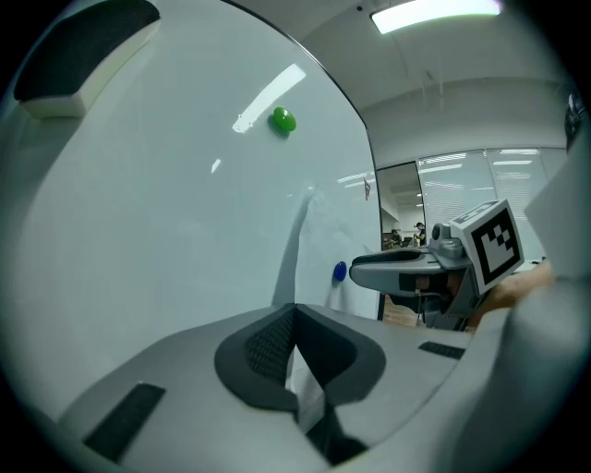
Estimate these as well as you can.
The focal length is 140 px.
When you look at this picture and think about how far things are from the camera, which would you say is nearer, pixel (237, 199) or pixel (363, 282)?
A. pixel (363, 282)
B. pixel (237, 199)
B.
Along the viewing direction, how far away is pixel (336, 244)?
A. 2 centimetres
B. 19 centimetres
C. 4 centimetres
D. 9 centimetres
B.
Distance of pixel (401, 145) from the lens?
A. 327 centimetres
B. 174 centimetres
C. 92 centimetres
B.
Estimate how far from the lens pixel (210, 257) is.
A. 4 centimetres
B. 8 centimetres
B.
